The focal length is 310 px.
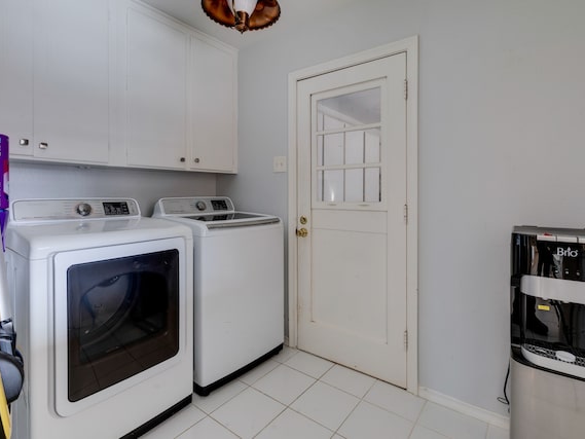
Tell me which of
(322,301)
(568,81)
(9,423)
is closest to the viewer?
(9,423)

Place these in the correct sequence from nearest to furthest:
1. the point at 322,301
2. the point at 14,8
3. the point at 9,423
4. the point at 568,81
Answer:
the point at 9,423 < the point at 568,81 < the point at 14,8 < the point at 322,301

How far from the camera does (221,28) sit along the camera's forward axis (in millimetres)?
2248

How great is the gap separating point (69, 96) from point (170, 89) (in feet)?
1.99

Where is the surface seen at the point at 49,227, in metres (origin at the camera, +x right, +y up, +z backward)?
(-1.19, -0.04, -1.56)

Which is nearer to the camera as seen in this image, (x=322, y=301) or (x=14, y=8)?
(x=14, y=8)

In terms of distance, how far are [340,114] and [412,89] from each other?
0.50 metres

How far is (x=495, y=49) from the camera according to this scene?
147 centimetres

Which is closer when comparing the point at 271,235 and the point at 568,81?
the point at 568,81

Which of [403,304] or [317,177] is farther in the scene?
[317,177]

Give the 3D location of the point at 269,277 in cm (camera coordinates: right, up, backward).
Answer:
(-15, -40, -215)

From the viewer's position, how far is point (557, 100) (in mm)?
1327

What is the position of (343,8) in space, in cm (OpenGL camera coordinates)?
(34, 137, -199)

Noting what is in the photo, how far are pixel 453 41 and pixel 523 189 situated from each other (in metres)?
0.85

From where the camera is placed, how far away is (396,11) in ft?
5.82

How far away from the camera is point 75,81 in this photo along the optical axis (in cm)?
173

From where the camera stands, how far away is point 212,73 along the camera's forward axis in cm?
241

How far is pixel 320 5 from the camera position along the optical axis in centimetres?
198

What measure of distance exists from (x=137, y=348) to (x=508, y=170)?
2.01m

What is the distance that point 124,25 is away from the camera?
1.91 m

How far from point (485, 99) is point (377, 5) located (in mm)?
893

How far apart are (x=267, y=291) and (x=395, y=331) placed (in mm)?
868

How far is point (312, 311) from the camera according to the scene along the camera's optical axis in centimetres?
227
